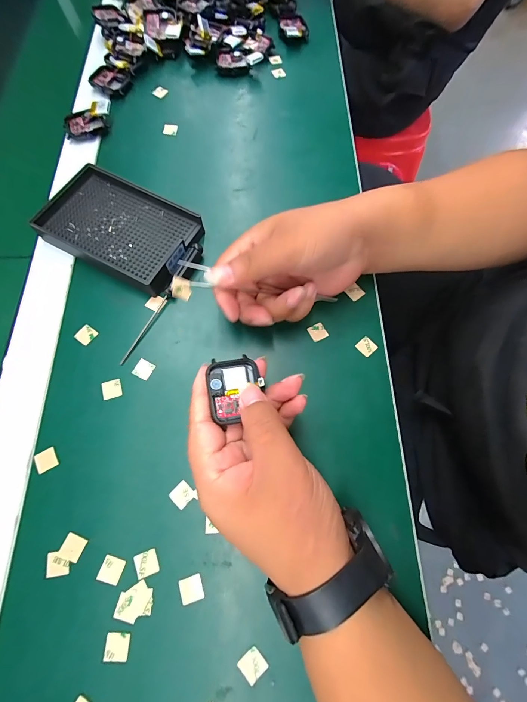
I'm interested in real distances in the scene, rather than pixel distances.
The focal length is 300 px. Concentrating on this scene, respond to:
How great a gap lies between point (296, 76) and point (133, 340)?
15.94 inches

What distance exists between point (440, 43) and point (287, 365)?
2.514 ft

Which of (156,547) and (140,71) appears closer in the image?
(156,547)

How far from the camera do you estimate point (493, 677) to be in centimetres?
76.5

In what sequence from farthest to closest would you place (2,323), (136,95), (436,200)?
(2,323) → (136,95) → (436,200)

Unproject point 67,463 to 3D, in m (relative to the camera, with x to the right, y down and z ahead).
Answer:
(-0.156, 0.090, 0.238)

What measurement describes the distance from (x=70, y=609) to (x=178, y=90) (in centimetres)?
54.4

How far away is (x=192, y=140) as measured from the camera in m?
0.360

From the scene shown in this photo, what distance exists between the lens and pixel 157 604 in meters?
0.211

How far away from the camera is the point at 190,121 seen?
0.367 metres

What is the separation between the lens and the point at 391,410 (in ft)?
0.852

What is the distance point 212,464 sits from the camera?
179 mm

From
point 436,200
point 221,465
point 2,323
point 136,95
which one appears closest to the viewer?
point 221,465

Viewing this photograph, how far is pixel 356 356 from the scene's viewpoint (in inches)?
10.82

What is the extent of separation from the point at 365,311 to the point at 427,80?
0.703 meters

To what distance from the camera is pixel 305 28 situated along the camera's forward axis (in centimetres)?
41.4

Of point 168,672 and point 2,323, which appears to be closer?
point 168,672

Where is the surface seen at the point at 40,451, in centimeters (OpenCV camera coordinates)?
(-17.8, 8.0, 23.9)

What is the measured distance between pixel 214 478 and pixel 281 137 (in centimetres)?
38.0

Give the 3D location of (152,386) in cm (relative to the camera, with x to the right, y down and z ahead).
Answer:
(-9.7, 3.1, 26.1)

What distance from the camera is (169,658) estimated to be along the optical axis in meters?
0.200

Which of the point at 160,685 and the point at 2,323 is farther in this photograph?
the point at 2,323

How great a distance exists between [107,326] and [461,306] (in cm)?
43.4
